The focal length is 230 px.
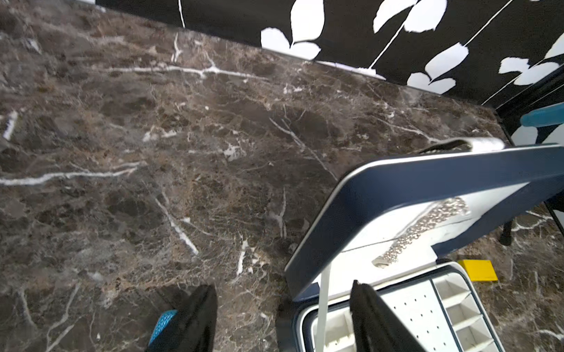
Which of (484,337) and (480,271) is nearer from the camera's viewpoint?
(484,337)

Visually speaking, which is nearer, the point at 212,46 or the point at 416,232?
the point at 416,232

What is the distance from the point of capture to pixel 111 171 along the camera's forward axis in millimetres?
296

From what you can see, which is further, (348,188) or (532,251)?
(532,251)

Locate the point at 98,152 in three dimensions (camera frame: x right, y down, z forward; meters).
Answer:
(-0.235, -0.029, 0.300)

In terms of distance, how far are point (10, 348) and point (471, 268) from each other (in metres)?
0.565

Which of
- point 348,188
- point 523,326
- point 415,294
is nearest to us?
point 348,188

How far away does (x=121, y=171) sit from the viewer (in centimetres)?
30.0

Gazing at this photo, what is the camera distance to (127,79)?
356 millimetres

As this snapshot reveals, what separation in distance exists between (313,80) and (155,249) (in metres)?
0.396

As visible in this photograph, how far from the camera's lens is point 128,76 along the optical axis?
359 millimetres

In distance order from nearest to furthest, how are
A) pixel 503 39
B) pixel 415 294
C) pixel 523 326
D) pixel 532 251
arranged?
pixel 415 294 < pixel 523 326 < pixel 532 251 < pixel 503 39

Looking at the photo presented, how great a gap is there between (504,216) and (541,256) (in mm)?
340

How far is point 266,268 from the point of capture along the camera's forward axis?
0.992 feet

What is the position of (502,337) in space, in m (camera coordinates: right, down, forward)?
(0.328, 0.225, 0.359)

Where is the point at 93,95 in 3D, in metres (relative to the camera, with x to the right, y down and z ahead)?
(-0.269, -0.108, 0.330)

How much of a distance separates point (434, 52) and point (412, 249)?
47.6 centimetres

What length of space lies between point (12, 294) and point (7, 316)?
17mm

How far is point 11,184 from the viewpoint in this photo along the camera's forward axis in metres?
0.261

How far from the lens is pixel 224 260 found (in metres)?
0.292

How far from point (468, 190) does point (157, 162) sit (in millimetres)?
332

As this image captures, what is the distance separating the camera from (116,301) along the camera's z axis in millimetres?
248

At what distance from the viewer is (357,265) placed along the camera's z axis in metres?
0.260
